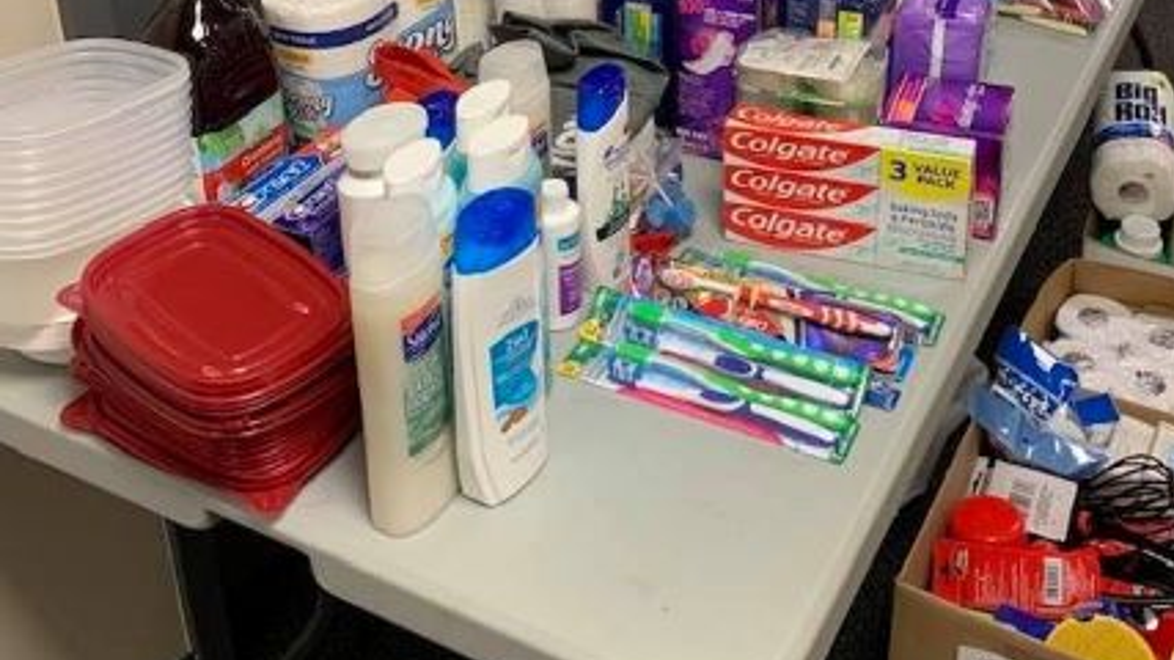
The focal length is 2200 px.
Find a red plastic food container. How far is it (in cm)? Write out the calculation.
Position in the image: (215, 309)
Edges: (81, 284), (350, 334)
Span in the image = √((350 - 81)² + (334 - 284)²) = 274 px
Actual span ≈ 18.0 cm
Distance = focal length · actual span / span in the image = 2200 · 18.0 / 274 = 144.5 cm
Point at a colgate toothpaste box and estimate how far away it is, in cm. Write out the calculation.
Position in the image: (848, 191)
Edges: (724, 163), (969, 215)
Span in the image = √((969 - 724)² + (215 - 163)²) = 250 px
Actual span ≈ 19.0 cm
Distance = focal length · actual span / span in the image = 2200 · 19.0 / 250 = 167.2 cm
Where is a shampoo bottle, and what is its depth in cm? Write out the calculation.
Position in the image: (402, 364)
Edges: (389, 199), (411, 532)
Span in the image = √((411 - 389)² + (532 - 199)²) = 334 px
Actual span ≈ 20.8 cm
Distance = focal length · actual span / span in the image = 2200 · 20.8 / 334 = 137.0 cm
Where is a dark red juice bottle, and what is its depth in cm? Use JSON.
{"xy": [221, 75], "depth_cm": 166.7}
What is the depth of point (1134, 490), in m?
1.959
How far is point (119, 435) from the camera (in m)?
1.478
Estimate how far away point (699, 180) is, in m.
1.796
